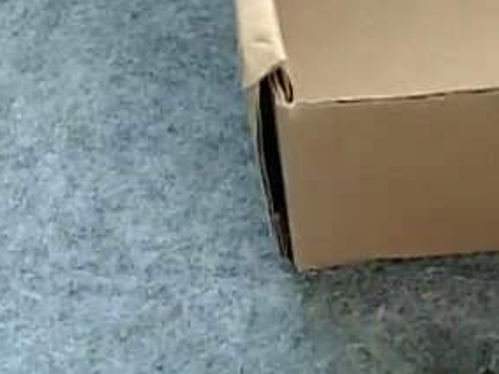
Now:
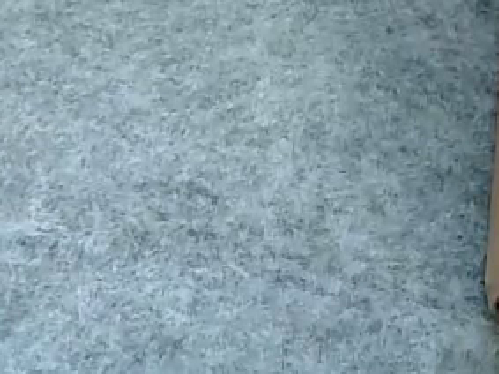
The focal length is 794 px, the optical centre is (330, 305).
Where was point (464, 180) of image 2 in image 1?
[238, 142]
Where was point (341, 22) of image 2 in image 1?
[84, 20]
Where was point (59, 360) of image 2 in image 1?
out of view
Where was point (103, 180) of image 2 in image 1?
out of view
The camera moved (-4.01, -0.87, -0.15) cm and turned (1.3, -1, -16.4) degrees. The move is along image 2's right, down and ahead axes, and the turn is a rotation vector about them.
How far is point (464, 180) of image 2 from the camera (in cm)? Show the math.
In image 1: (238, 142)
Lens distortion: small
With the camera's turn undone = (238, 142) rotated by (-1.3, 1, 16.4) degrees = (299, 143)
Shift in x = 299 - 464 = -165 px
Pixels from centre = 299 - 330 = -31 px
Depth = (focal length * move right - pixels from centre * move ahead) / shift = (794 * (-4.01) - (-31) * (-0.15)) / (-165) = (-3183.94 - 4.65) / (-165) = -3188.59 / (-165) = 19.3 cm
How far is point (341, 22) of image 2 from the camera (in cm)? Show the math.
In image 1: (84, 20)
Lens distortion: small
With the camera's turn undone = (84, 20) rotated by (-1.3, 1, 16.4) degrees = (188, -14)
Shift in x = 188 - 341 = -153 px
Pixels from centre = 188 - 330 = -142 px
Depth = (focal length * move right - pixels from centre * move ahead) / shift = (794 * (-4.01) - (-142) * (-0.15)) / (-153) = (-3183.94 - 21.3) / (-153) = -3205.24 / (-153) = 20.9 cm
